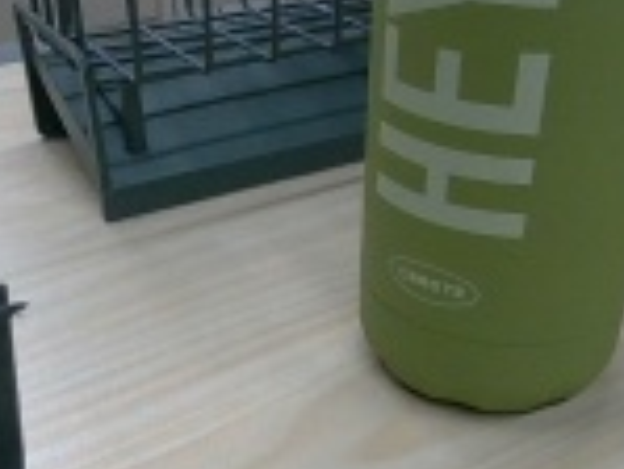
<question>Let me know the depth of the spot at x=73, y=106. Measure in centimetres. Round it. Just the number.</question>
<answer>35</answer>
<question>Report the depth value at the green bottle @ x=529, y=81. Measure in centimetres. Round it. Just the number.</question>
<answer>19</answer>
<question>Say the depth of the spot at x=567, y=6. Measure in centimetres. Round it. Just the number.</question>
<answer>18</answer>
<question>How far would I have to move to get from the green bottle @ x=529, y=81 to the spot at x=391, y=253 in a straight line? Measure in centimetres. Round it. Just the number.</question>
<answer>6</answer>
